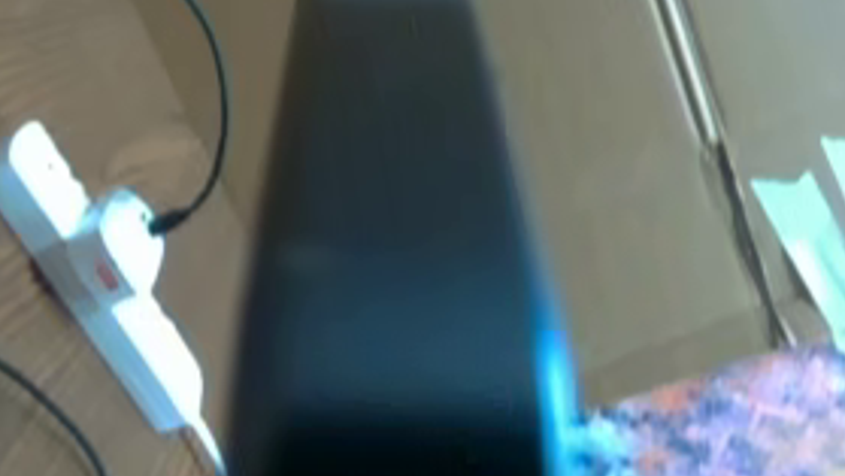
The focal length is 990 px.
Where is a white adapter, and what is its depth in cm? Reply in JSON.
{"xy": [92, 244], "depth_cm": 53.7}
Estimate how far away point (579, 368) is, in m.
0.98
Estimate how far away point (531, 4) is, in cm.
86.9
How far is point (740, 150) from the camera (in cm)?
89.1
